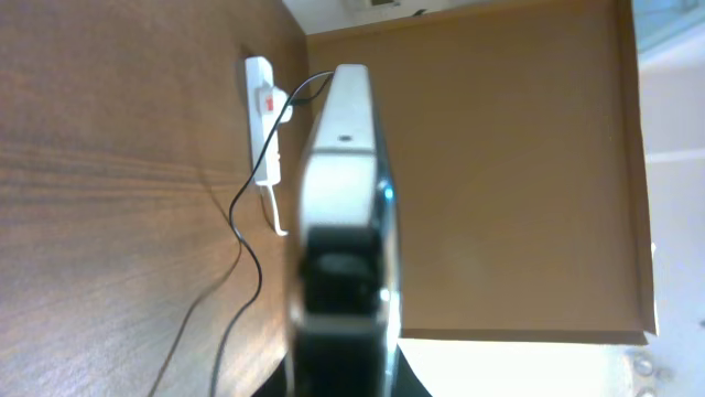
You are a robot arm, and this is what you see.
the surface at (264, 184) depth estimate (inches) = 22.9
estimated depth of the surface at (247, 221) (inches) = 21.2
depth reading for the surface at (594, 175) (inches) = 32.8
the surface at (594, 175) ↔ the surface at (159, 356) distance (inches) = 36.4
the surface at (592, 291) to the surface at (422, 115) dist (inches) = 23.2
